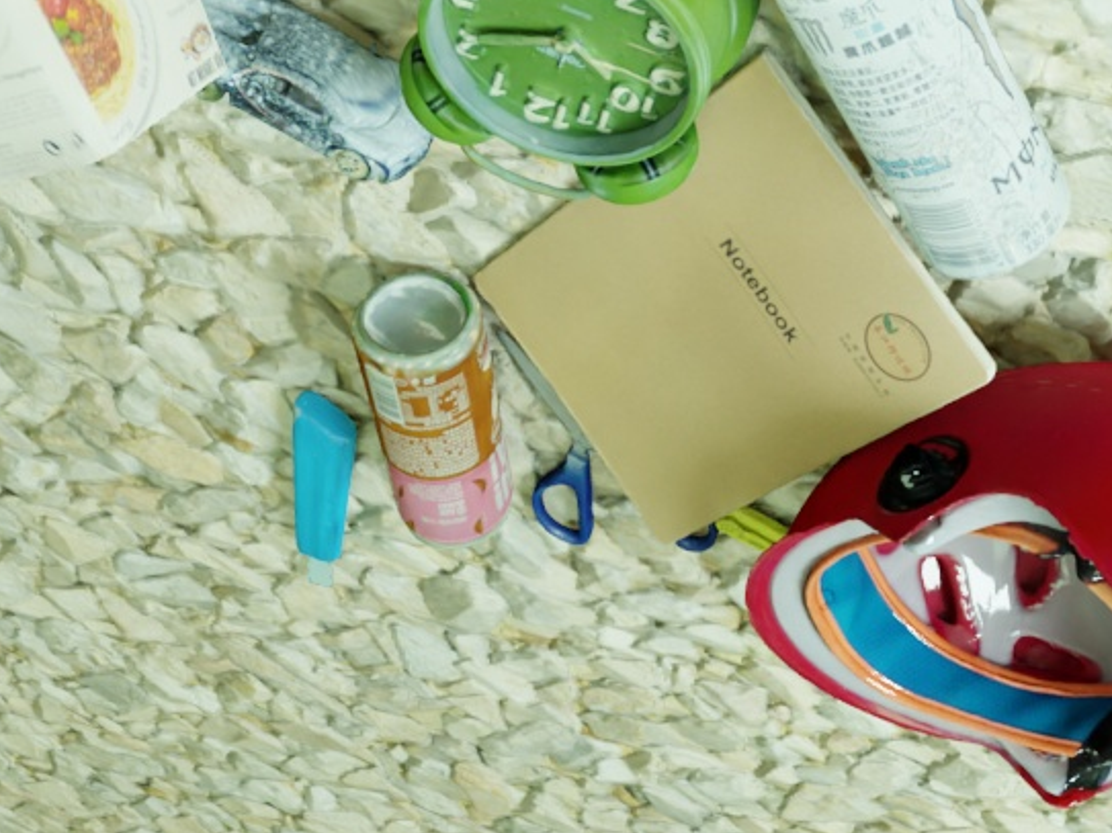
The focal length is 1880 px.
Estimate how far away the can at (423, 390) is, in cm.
86.2
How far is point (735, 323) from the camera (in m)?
0.748
